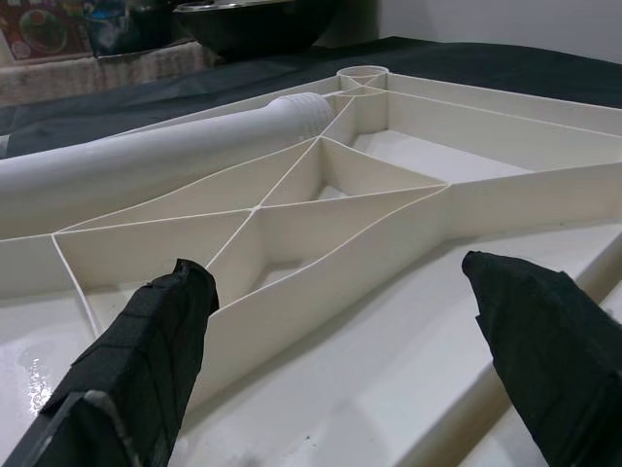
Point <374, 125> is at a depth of 33 cm.
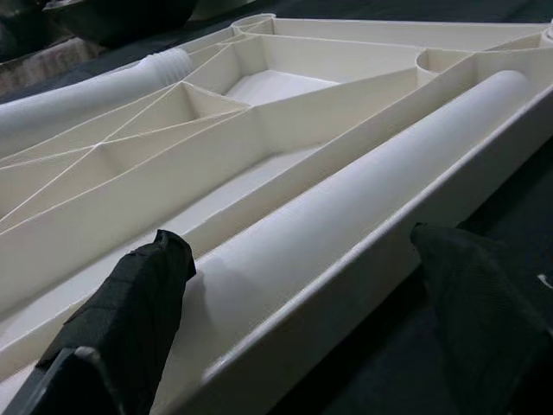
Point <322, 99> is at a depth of 19 cm.
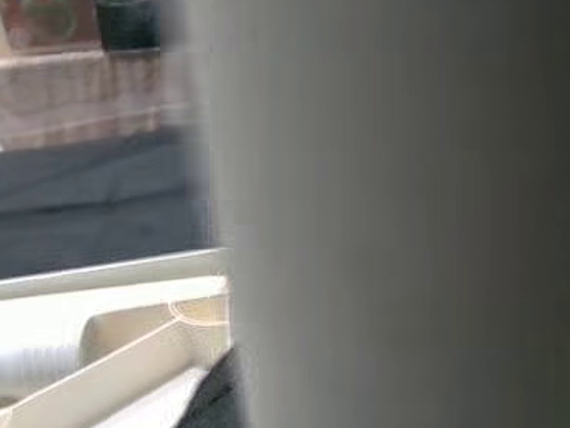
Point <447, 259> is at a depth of 4 cm.
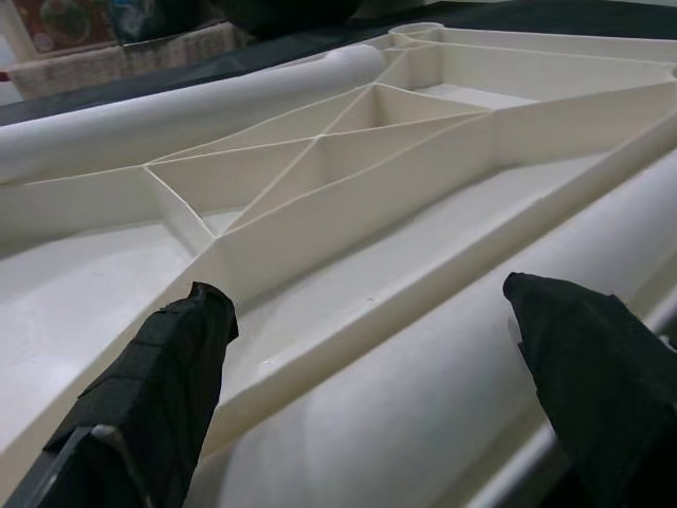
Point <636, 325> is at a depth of 7 cm.
